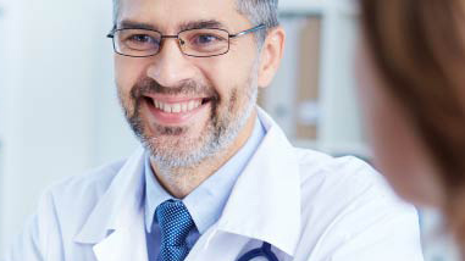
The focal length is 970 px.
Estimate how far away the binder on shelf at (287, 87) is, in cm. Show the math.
Edge pixels: (295, 12), (292, 141)
Actual size ≈ 39.5 cm
Size in the image = √((295 − 292)² + (141 − 12)²) = 129 px
Distance from the camera = focal length × actual size / size in the image = 970 × 39.5 / 129 = 297.0 cm
